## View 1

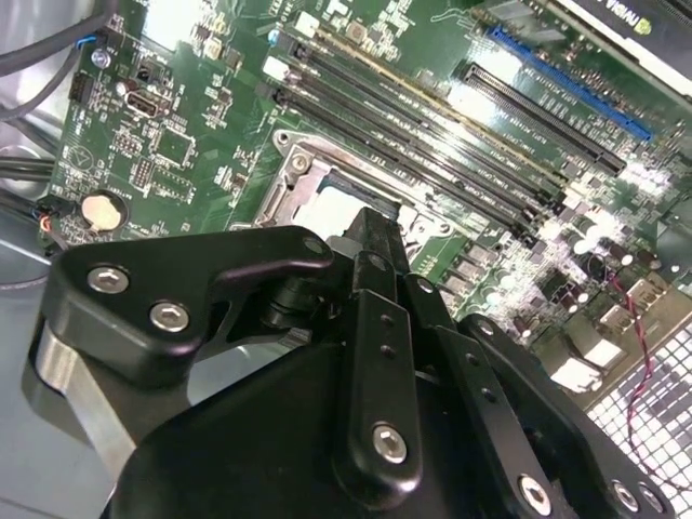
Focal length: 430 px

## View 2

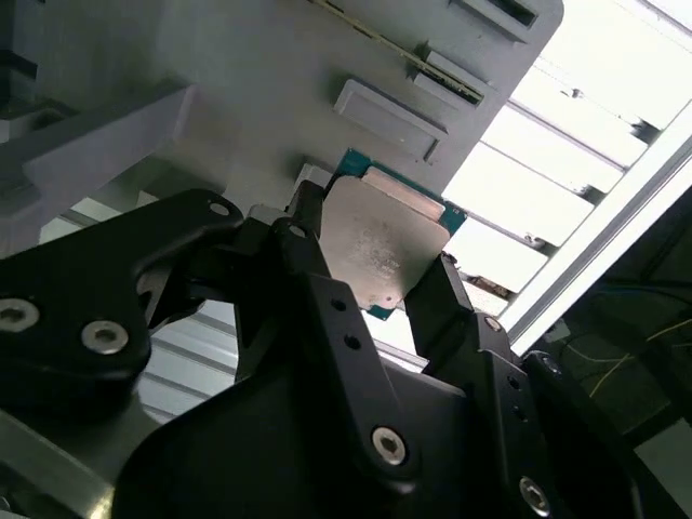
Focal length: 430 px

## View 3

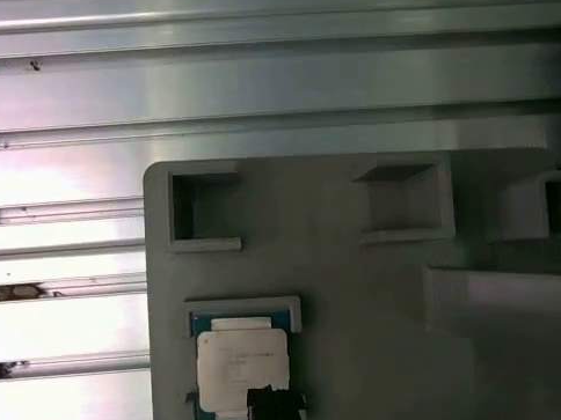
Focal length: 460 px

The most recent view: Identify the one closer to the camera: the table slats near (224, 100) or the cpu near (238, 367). the cpu
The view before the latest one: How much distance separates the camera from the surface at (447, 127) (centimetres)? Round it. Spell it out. twenty-two centimetres
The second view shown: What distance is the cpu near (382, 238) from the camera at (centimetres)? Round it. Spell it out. fourteen centimetres
